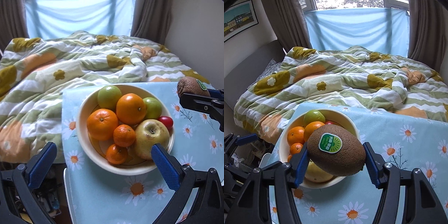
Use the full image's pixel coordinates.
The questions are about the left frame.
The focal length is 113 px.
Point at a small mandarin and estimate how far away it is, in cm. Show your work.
Location: (124, 133)
Edges: (112, 135), (135, 135)
Apparent size = 135 - 112 = 23 px
Real size ~ 3.6 cm
Depth = focal length * real size / apparent size = 113 * 3.6 / 23 = 17.7 cm
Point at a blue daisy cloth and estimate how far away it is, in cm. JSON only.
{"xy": [141, 200], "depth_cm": 15.2}
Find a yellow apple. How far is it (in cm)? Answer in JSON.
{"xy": [150, 136], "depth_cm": 15.9}
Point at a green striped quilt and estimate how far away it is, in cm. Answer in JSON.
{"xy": [50, 76], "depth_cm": 54.4}
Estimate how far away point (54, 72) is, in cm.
55.6
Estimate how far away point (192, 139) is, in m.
0.223
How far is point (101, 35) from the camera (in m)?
0.967
